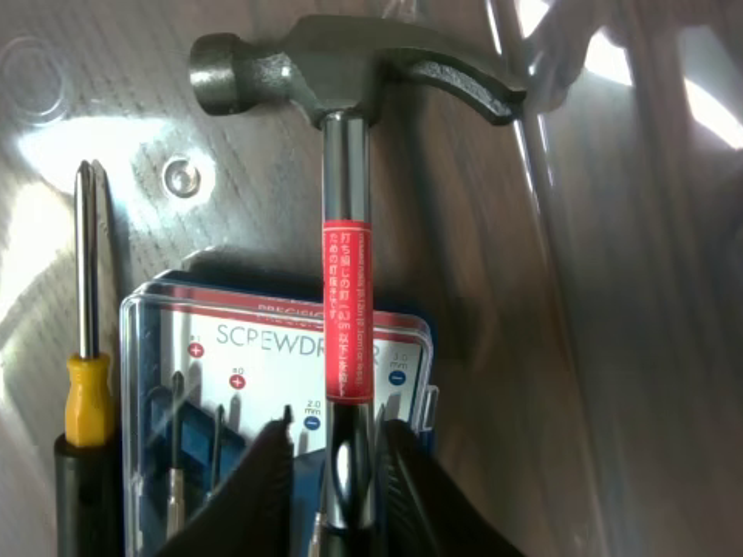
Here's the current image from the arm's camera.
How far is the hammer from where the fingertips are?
~7.3cm
